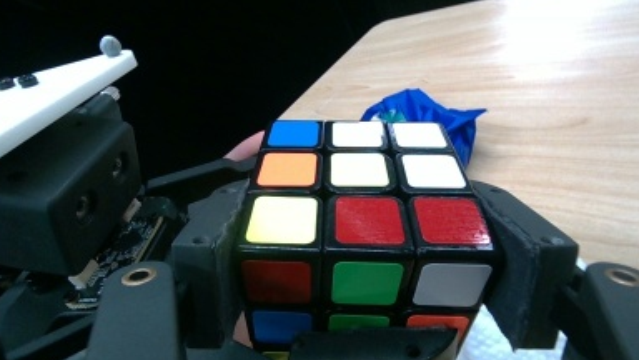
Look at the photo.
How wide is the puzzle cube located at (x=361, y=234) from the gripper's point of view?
roughly 50 mm
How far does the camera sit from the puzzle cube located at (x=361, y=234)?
roughly 68 mm
